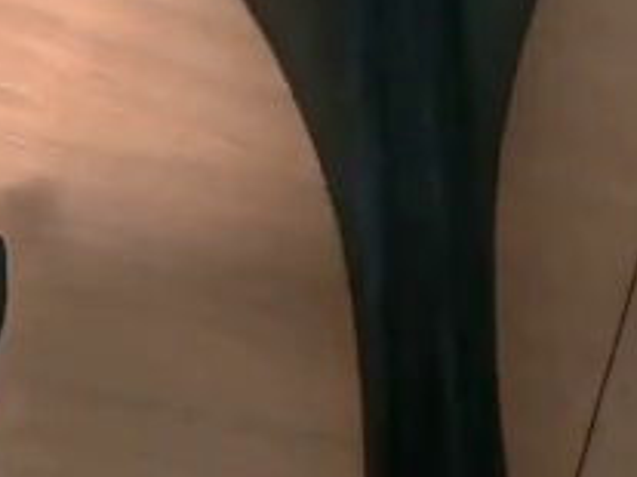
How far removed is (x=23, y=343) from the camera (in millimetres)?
129

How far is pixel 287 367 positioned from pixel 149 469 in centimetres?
2.1

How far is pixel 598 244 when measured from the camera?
134mm

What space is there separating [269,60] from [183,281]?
0.034 metres

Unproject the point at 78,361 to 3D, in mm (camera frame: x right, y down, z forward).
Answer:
(-31, 16, 128)

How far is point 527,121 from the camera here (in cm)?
14.1

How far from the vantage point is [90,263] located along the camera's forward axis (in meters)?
0.133

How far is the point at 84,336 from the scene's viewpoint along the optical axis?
0.129 metres

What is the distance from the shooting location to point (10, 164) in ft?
0.457

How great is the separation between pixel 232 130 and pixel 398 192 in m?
0.030

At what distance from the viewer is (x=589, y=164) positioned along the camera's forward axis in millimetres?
139

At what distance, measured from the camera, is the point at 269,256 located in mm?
133

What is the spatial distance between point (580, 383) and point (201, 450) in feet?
0.161

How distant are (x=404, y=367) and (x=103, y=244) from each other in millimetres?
45

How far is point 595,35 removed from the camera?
0.146m

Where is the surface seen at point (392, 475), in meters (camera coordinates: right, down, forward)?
(0.008, 0.027, 0.113)

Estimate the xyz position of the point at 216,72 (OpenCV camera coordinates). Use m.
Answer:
(-0.014, -0.023, 0.142)
